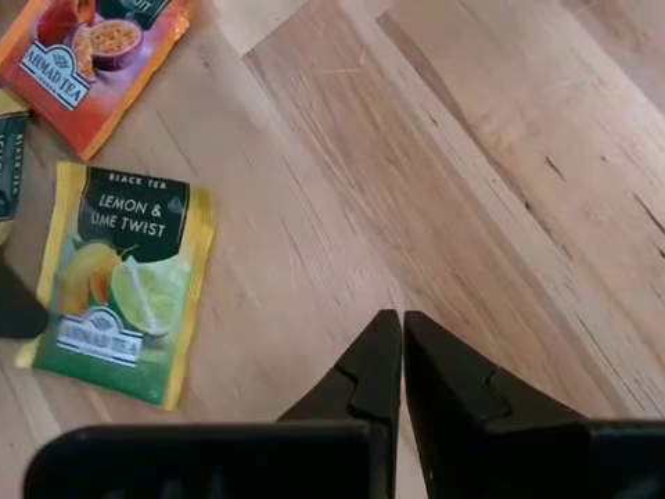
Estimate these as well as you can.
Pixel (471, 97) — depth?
0.136 m
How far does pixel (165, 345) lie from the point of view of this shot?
0.157 m
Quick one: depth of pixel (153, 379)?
0.157 m
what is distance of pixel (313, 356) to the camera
0.143 m
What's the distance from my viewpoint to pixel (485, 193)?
0.133 m
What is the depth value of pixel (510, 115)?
0.133 m
